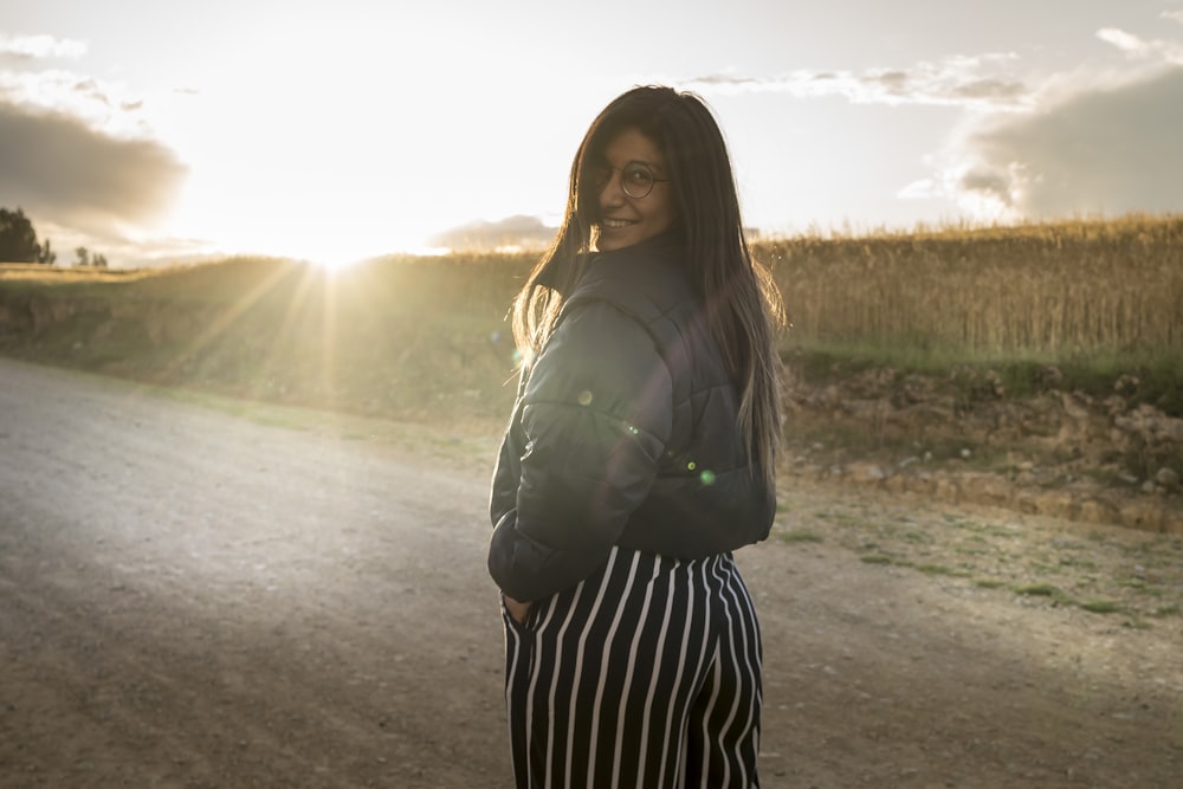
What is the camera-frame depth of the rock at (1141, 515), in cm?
812.5
